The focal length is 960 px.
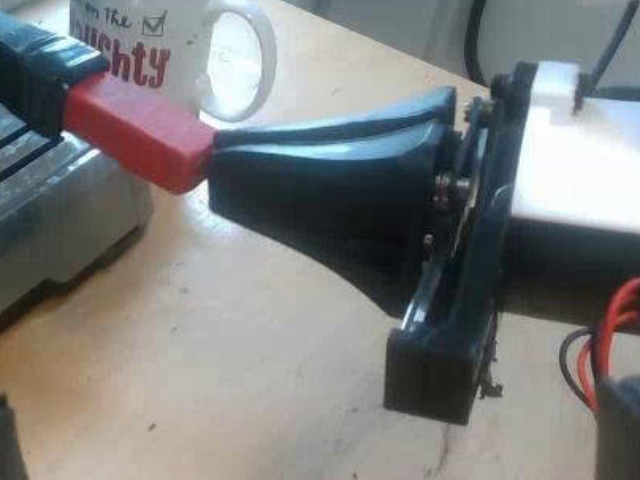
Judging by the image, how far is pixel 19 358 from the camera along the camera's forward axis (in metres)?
0.40

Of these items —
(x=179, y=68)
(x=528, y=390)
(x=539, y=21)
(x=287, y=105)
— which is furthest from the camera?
(x=539, y=21)

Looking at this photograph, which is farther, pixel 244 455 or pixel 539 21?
pixel 539 21

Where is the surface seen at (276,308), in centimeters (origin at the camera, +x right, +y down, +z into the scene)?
(-2.1, 3.3, 46.4)

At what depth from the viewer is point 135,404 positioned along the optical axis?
399 mm

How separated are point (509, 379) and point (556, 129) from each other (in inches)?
8.60

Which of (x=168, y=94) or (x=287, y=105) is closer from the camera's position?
(x=168, y=94)

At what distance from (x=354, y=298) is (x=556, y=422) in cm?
11.1

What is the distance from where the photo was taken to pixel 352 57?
68.2 cm

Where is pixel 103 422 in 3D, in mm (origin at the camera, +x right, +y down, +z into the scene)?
(-88, 74, 389)

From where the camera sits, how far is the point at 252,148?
281mm

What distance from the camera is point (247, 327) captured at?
44.9 centimetres

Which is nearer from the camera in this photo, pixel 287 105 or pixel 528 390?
pixel 528 390

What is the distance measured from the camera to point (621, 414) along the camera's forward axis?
0.369 feet

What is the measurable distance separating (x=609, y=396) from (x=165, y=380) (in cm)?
31.6

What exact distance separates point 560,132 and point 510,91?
2.2cm

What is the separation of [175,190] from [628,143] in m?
0.13

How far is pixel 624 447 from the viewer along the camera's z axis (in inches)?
4.41

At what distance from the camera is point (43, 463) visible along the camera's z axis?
14.48 inches

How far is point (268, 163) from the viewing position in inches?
10.82

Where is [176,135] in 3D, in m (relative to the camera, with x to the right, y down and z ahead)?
(-0.044, -0.032, 0.290)

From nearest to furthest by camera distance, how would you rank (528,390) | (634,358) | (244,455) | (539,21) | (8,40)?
(8,40) → (244,455) → (528,390) → (634,358) → (539,21)

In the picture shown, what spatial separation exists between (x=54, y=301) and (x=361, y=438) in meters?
0.15
